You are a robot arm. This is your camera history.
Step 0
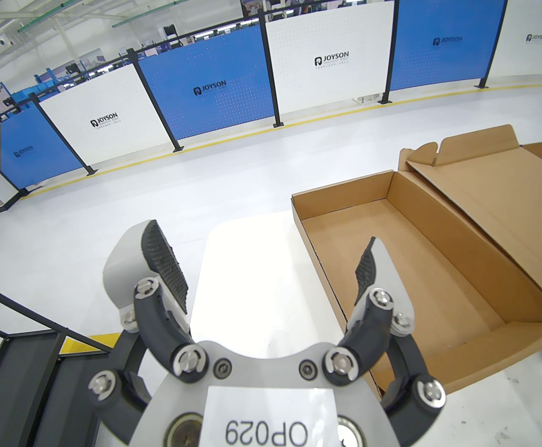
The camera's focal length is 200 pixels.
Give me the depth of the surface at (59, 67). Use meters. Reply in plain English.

Around 2.46m.

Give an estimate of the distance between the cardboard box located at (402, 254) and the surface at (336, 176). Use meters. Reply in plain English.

Close to 1.44m.

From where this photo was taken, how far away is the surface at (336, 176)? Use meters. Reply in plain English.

It's about 1.64m away.

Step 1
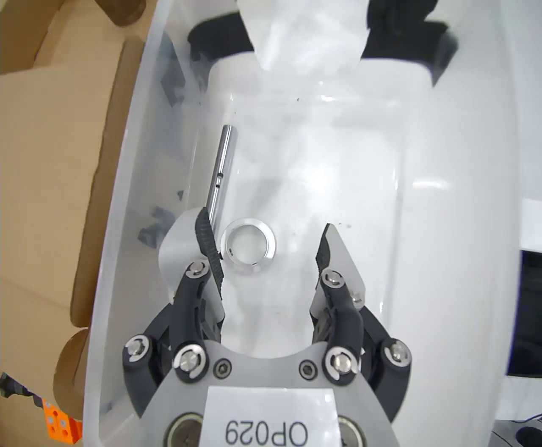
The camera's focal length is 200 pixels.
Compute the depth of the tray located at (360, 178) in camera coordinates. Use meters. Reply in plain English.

Looks like 0.18m.

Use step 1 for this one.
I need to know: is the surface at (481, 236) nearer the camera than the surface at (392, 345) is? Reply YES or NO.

NO.

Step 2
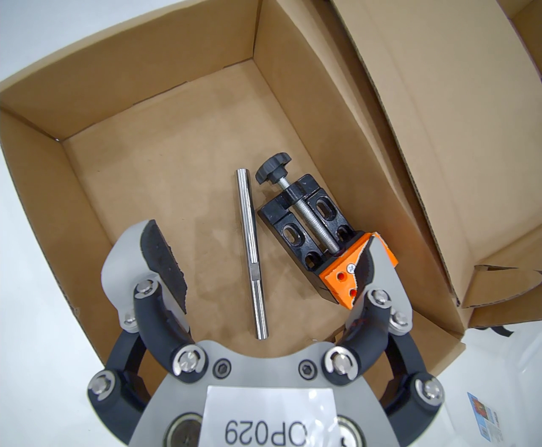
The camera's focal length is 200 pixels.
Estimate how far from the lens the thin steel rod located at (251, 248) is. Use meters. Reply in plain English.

It's about 0.18m away.

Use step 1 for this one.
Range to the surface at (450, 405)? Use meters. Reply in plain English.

Maybe 0.15m.

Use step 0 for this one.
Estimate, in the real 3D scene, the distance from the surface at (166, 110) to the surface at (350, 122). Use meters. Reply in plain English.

I get 2.18m.

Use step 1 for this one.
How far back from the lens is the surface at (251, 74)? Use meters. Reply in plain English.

Somewhere near 0.20m.

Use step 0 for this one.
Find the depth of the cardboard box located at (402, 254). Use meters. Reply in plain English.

Maybe 0.33m.

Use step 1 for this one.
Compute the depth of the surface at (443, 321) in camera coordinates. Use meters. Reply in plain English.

Depth: 0.16m.

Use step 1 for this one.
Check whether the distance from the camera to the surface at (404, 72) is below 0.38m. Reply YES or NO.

YES.

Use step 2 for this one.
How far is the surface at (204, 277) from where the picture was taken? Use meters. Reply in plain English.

0.18m from the camera.

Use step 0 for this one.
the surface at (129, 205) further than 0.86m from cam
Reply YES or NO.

YES.

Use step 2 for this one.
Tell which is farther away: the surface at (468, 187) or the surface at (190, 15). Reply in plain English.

My answer is the surface at (468, 187).

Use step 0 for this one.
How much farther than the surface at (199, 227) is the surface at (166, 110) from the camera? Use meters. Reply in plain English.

Roughly 0.88m.

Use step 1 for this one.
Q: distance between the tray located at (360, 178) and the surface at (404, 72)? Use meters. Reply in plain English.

It comes to 0.12m.

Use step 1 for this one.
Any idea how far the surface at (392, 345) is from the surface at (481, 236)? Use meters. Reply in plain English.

~0.18m

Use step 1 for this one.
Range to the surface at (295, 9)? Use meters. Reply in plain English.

0.20m.

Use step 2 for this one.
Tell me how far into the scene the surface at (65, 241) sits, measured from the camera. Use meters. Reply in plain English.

Approximately 0.13m.

